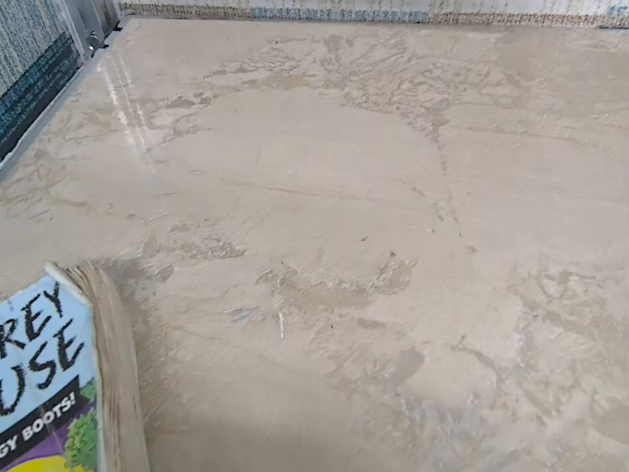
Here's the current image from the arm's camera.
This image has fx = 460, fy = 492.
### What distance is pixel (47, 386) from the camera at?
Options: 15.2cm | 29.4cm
15.2cm

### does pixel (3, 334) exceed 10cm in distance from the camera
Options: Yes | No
Yes

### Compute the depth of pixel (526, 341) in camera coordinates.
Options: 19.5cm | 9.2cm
19.5cm

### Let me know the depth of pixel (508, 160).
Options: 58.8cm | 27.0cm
27.0cm

